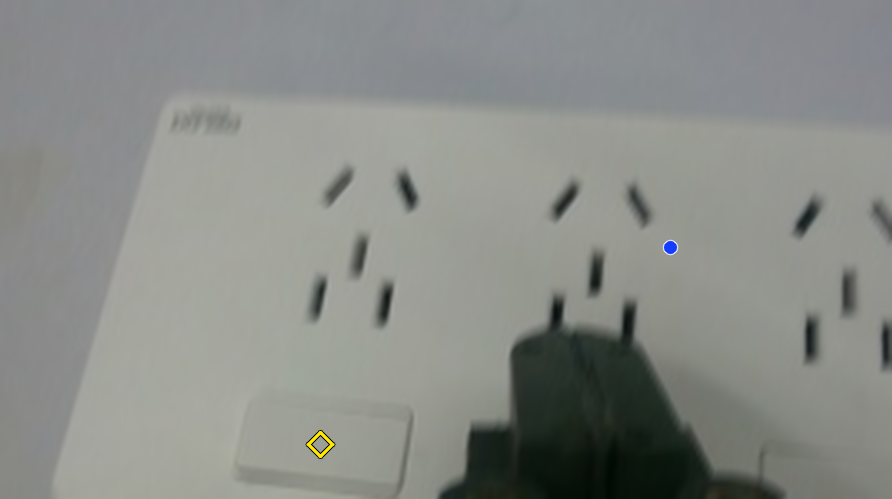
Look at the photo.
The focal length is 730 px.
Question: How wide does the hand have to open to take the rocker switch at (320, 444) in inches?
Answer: roughly 0.5 inches

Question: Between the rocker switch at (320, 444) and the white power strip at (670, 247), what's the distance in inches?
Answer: That's roughly 2.8 inches.

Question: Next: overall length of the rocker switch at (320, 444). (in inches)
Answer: About 1.2 inches, I think.

